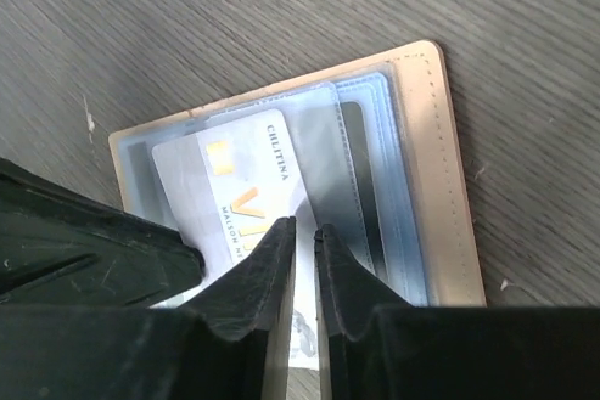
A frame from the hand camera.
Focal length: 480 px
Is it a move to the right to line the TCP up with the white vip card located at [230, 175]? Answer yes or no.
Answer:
No
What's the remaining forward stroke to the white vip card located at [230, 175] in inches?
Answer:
0.9
